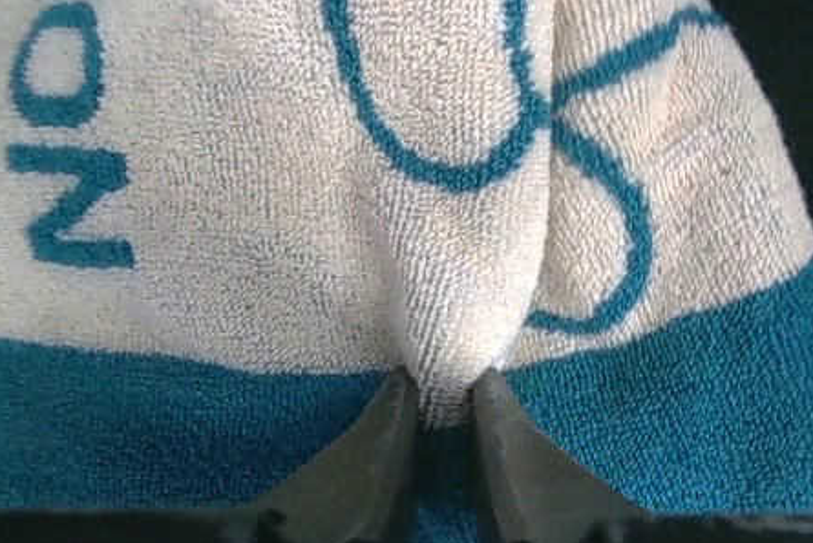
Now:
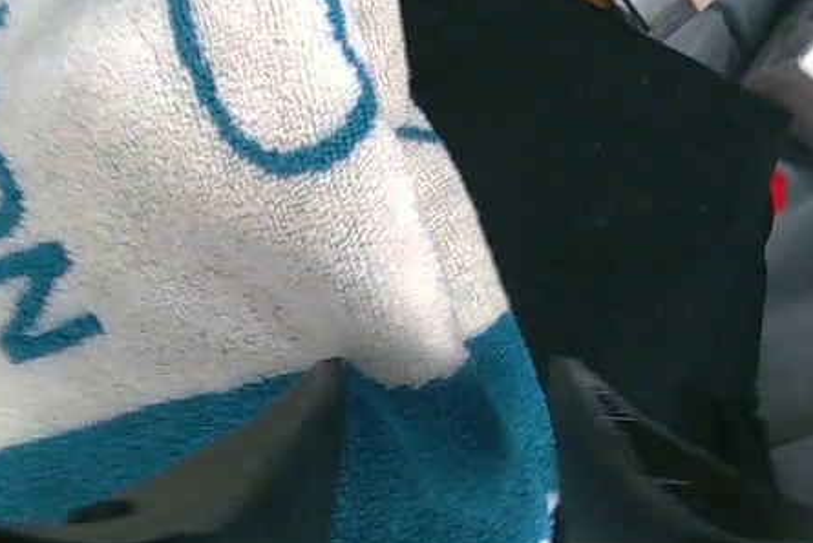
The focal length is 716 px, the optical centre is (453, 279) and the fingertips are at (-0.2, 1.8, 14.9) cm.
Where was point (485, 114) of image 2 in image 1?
out of view
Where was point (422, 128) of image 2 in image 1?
[701, 9]
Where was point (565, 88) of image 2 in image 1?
out of view
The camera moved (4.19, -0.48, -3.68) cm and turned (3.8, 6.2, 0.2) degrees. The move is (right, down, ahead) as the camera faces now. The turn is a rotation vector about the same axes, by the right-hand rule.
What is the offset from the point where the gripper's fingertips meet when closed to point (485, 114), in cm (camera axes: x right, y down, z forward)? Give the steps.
Same point in image 1: out of view, so can't triangulate
Estimated depth: about 18.7 cm
Right of the camera = (x - centre x) * depth / focal length = (485 - 453) * 18.7 / 716 = 0.8 cm
Down from the camera = (y - centre y) * depth / focal length = (114 - 279) * 18.7 / 716 = -4.3 cm
Offset = (right, down, depth) - fingertips = (0.8, -4.3, 18.7) - (-0.2, 1.8, 14.9) = (1.0, -6.1, 3.8) cm
Would closing now pinch that exact spot? no
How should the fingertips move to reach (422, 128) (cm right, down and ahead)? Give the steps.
Same point in image 1: (701, 9)
Lens distortion: small
With the camera's turn undone = (701, 9) rotated by (-3.8, -6.2, -0.2) degrees = (612, 69)
Parallax in x = 612 - 422 = 190 px
Pixels from centre = 612 - 453 = 159 px
Depth = (focal length * move right - pixels from centre * move ahead) / parallax = (716 * 4.19 - 159 * (-3.68)) / 190 = (3000.04 - (-585.12)) / 190 = 3585.16 / 190 = 18.9 cm
Right of the camera = (x - centre x) * depth / focal length = (422 - 453) * 18.9 / 716 = -0.8 cm
Down from the camera = (y - centre y) * depth / focal length = (128 - 279) * 18.9 / 716 = -4.0 cm
Offset = (right, down, depth) - fingertips = (-0.8, -4.0, 18.9) - (-0.2, 1.8, 14.9) = (-0.6, -5.8, 4.0) cm
Would closing now pinch that exact spot? no
